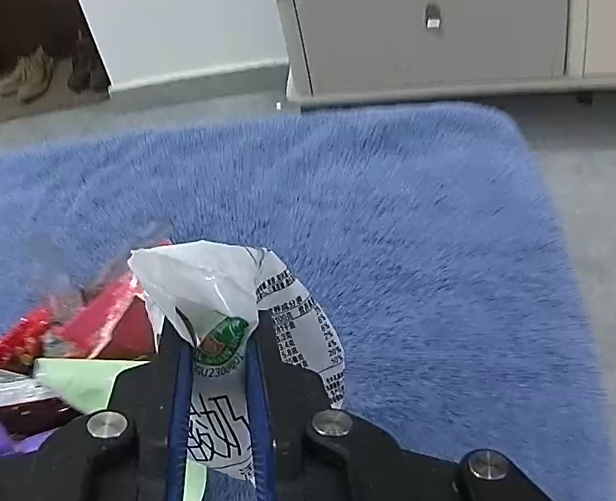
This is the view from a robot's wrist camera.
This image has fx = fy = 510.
(1) which of the spot at (x=574, y=411) and the spot at (x=199, y=256) does the camera see from farther away
Solution: The spot at (x=574, y=411).
(2) Find the distance between the spot at (x=44, y=278) and the camera. Measure in cm.
Solution: 31.3 centimetres.
(3) Is the spot at (x=72, y=435) farther from the camera than the spot at (x=561, y=488)? (Y/N)
Solution: N.
(4) Give me the depth of the spot at (x=583, y=3). Measure in cm.
Solution: 87.5 centimetres.
(5) 50 centimetres — is the spot at (x=78, y=221) closer than that to the camera? (Y/N)
Solution: Y.
